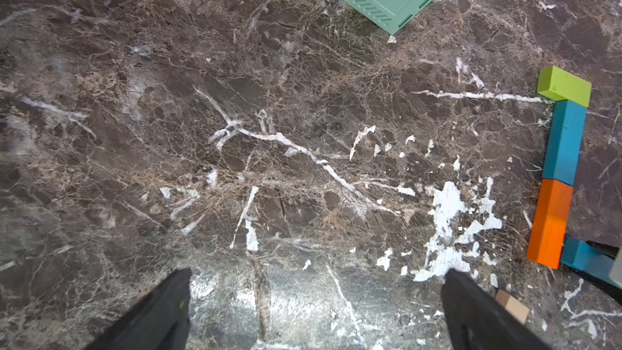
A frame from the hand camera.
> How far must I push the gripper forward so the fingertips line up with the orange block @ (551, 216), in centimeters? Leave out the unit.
16.1
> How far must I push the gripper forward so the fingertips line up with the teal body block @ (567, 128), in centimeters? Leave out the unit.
21.4
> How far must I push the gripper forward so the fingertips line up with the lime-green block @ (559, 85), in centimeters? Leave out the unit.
23.6
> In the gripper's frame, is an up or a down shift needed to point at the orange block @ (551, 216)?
down
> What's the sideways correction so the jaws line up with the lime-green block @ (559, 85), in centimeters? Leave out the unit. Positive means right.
28.3
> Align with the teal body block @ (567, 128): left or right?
right
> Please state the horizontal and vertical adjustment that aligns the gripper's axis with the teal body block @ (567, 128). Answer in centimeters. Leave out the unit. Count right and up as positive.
[29.0, -4.1]
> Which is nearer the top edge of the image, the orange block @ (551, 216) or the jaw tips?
the orange block @ (551, 216)
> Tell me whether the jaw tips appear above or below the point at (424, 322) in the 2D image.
above
